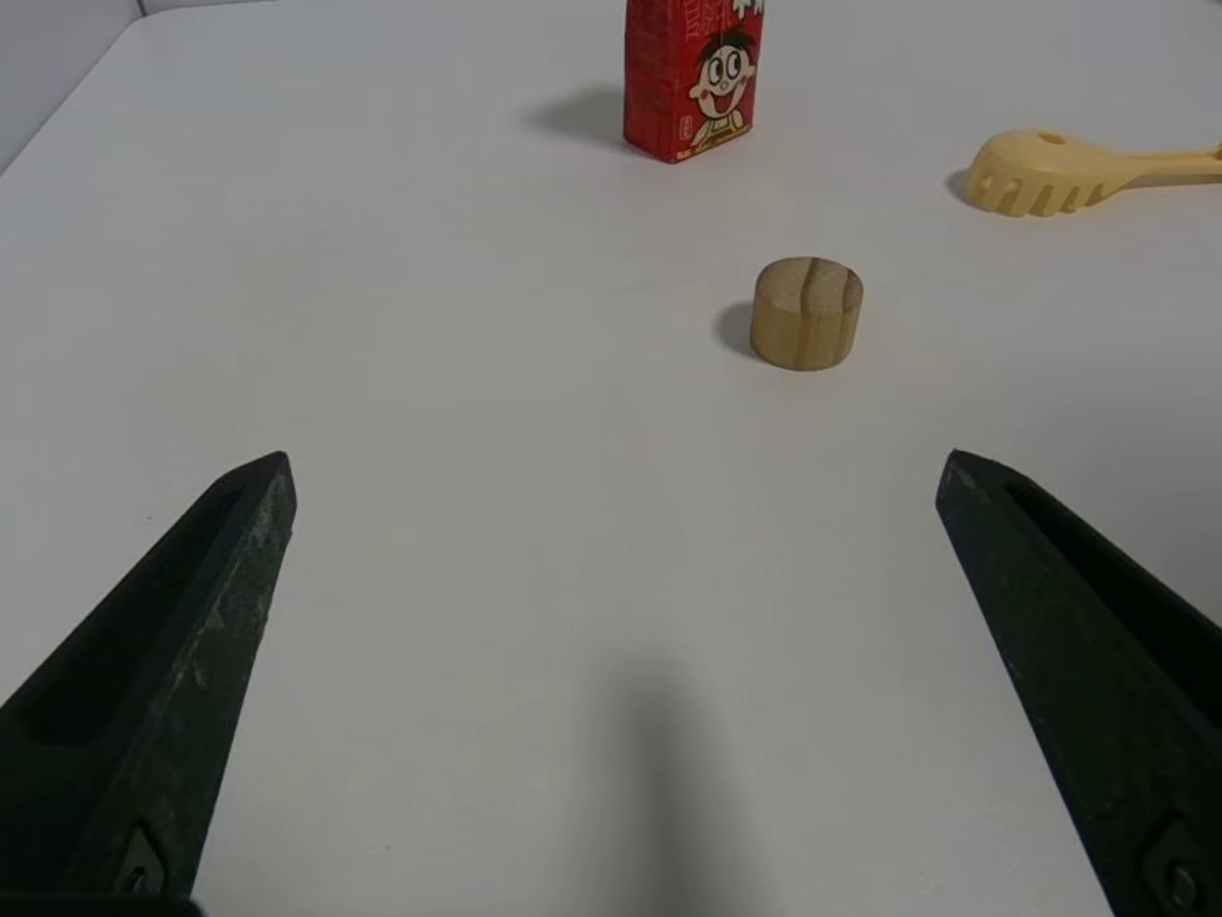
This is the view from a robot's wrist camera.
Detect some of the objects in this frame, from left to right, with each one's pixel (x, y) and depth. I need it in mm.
red drink carton: [691, 65]; 331 mm
wooden cylinder block: [806, 309]; 255 mm

